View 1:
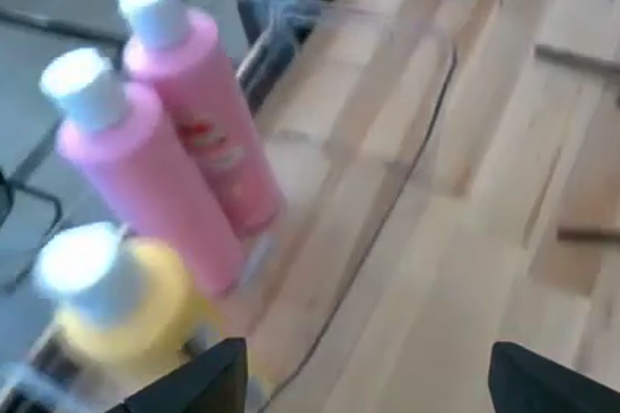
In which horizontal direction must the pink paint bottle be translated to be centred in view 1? right
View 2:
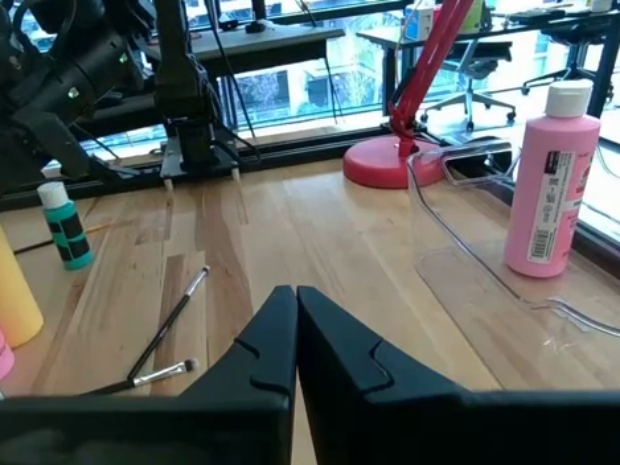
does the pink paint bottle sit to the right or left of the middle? right
